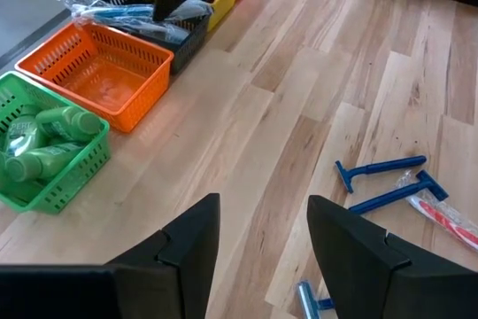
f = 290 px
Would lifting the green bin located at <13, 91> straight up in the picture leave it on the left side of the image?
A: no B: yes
B
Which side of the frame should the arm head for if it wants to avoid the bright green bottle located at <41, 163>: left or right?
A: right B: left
A
